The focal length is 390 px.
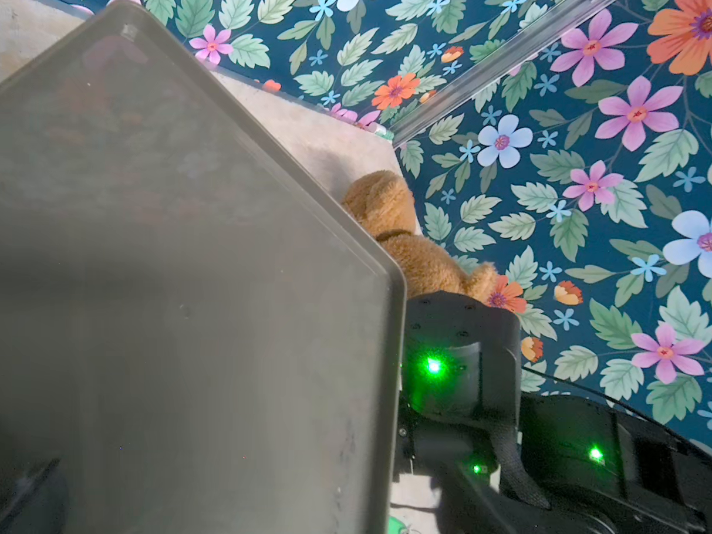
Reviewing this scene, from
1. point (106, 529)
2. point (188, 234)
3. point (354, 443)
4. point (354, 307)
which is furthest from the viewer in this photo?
point (354, 307)

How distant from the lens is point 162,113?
0.493ft

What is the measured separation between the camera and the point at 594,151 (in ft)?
2.39

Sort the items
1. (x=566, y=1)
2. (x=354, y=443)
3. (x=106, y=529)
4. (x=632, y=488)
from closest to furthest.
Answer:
(x=106, y=529)
(x=354, y=443)
(x=632, y=488)
(x=566, y=1)

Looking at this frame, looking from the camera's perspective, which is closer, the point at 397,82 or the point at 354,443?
the point at 354,443

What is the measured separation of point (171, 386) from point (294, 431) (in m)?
0.06

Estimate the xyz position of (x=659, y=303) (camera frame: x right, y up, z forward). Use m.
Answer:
(0.418, -0.048, 0.692)

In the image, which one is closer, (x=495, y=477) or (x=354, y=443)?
(x=354, y=443)

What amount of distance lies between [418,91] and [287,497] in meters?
0.78

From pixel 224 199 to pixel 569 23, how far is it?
0.77 meters

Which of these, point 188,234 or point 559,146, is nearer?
point 188,234

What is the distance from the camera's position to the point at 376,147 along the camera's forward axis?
0.81 meters

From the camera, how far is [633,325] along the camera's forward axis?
2.326 feet

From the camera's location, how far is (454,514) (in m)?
0.10

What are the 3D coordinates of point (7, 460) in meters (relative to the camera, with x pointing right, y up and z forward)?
(-0.086, -0.046, 0.080)

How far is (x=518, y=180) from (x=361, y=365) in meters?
0.68

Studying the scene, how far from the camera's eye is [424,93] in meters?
0.81

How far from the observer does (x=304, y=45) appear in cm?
58.1

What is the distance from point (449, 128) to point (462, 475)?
0.82 meters

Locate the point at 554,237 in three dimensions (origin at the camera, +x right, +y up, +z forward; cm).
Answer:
(31.6, 4.7, 76.1)

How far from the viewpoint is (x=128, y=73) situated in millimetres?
141

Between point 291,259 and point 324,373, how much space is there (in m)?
0.05

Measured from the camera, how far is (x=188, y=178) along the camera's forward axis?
152 millimetres
